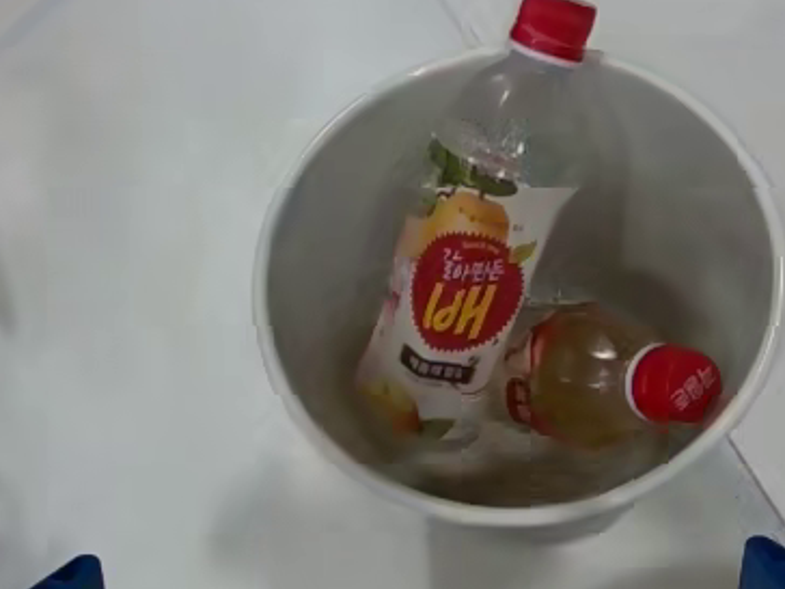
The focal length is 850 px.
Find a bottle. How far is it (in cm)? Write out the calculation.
Pixel: (490, 193)
Opposite edges: (420, 189), (544, 240)
Size in pixels = sqrt((544 - 420)^2 + (240 - 189)^2) = 134 px
Actual size: about 5.9 cm
Depth = focal length * actual size / size in pixels = 850 * 5.9 / 134 = 37.4 cm
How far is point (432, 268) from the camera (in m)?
0.373
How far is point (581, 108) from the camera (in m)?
0.380
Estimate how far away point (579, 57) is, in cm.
35.9
